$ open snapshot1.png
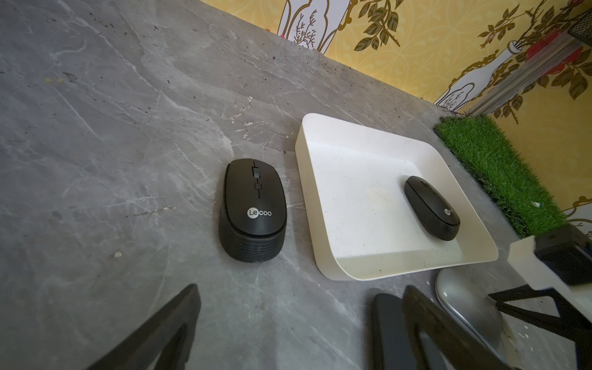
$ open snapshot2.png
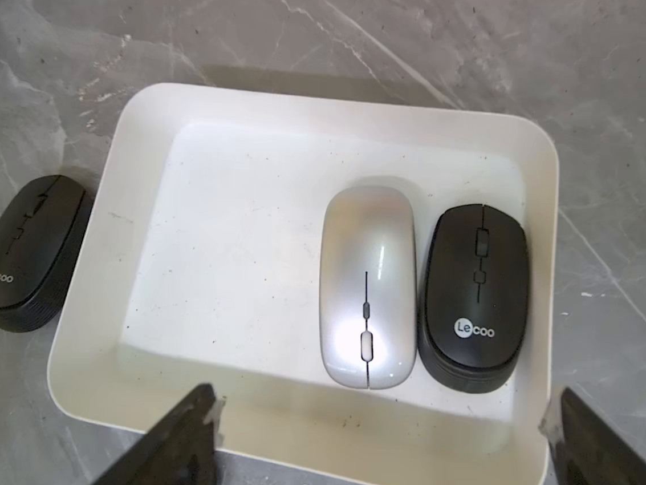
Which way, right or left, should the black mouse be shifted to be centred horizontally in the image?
Left
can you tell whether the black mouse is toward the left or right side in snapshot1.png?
Right
